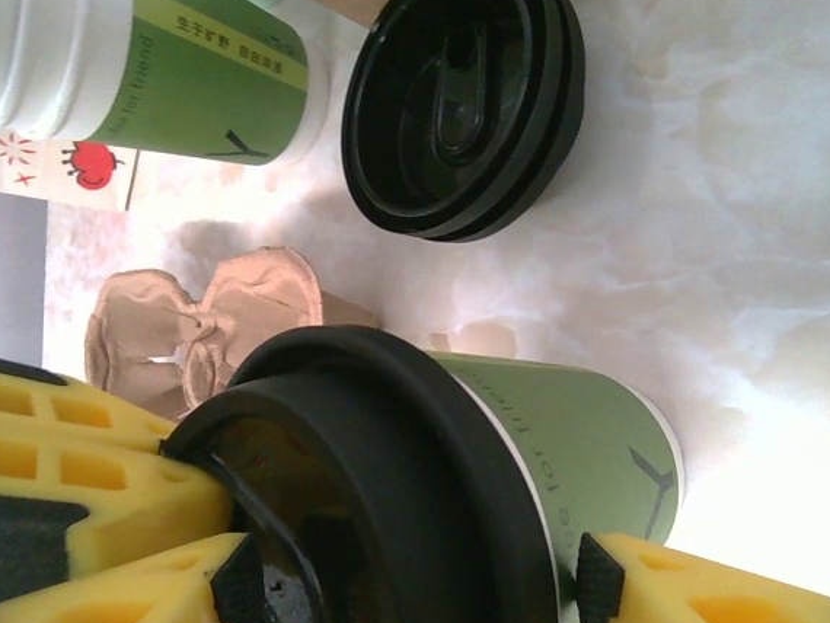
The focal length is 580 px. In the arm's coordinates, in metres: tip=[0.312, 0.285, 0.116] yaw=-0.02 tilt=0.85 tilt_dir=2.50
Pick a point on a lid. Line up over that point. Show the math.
Lid: pixel (466, 99)
Spot straight below the gripper: (420, 561)
Offset right in the image ≈ -0.053 m (measured parallel to the ground, though from here the point appears right of the landing spot)
Offset up in the image ≈ 0.118 m
Image right, in the arm's axes = (cos(yaw), sin(yaw)) = (cos(-0.02), sin(-0.02)) = (1.000, -0.020)
Image up, in the arm's axes = (-sin(yaw), cos(yaw)) = (0.020, 1.000)
Move = offset right × image right + offset up × image up = -0.053 × (1.000, -0.020) + 0.118 × (0.020, 1.000) = (-0.051, 0.119) m
Goal = tip + move = (0.312, 0.285) + (-0.051, 0.119) = (0.261, 0.404) m
Length of the move = √((-0.051)² + 0.119²) = 0.129 m
Lined up already (within 0.02 m)? 0.129 ≥ 0.02, so no
